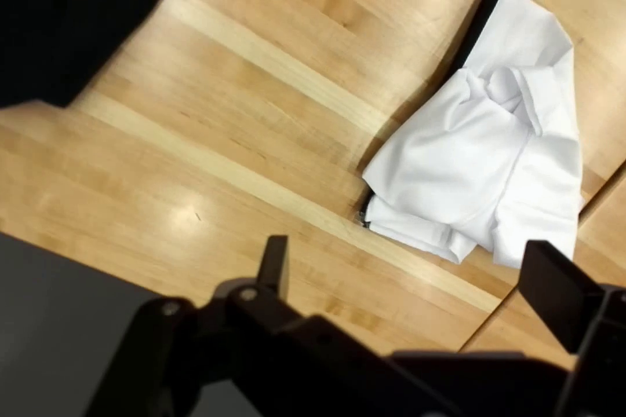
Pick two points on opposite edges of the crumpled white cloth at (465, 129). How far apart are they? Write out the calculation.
Physical span ≈ 19.3 cm
Edge pixels: (403, 124), (579, 139)
Span in pixels = √((579 - 403)² + (139 - 124)²) = 177 px
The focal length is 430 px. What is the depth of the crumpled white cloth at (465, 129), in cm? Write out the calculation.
Distance from the camera = focal length · physical span / span in pixels = 430 · 19.3 / 177 = 46.9 cm
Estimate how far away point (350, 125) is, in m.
0.476
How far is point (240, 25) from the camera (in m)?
0.421
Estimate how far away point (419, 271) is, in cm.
57.1
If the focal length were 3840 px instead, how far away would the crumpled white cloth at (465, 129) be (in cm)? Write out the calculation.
Distance from the camera = focal length · physical span / span in pixels = 3840 · 19.3 / 177 = 418.7 cm
